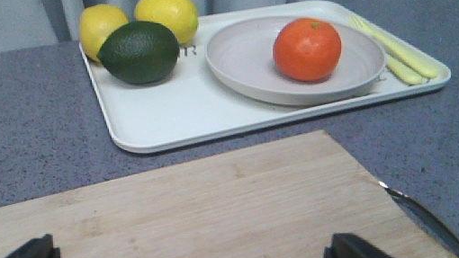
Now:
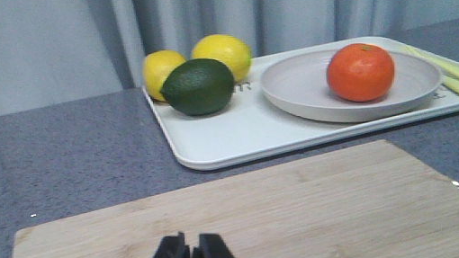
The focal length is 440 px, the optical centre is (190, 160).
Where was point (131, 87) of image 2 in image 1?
[67, 40]
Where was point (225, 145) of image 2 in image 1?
[164, 123]
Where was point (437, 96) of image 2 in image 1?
[379, 79]
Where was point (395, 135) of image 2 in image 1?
[334, 122]
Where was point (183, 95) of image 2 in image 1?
[122, 62]
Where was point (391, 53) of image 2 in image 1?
[339, 28]
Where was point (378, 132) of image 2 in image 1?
[318, 117]
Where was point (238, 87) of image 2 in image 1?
[182, 51]
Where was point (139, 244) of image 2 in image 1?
[63, 249]
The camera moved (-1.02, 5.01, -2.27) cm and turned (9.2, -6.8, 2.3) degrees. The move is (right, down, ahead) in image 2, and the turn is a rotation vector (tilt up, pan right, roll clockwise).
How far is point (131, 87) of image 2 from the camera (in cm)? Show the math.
In image 1: (67, 40)
Lens distortion: small
Without the rotation = (67, 40) rotated by (-9.2, 6.8, -2.3) degrees = (121, 119)
Parallax in y = 119 - 87 = 32 px
Pixels from centre = 119 - 160 = -41 px
Depth = (focal length * move down - pixels from centre * move ahead) / parallax = (440 * 5.01 - (-41) * (-2.27)) / 32 = (2204.4 - 93.07) / 32 = 2111.33 / 32 = 66.0 cm
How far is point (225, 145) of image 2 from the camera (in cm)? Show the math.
In image 1: (164, 123)
Lens distortion: small
Without the rotation = (164, 123) rotated by (-9.2, 6.8, -2.3) degrees = (216, 194)
Parallax in y = 194 - 145 = 49 px
Pixels from centre = 194 - 160 = 34 px
Depth = (focal length * move down - pixels from centre * move ahead) / parallax = (440 * 5.01 - 34 * (-2.27)) / 49 = (2204.4 - (-77.18)) / 49 = 2281.58 / 49 = 46.6 cm
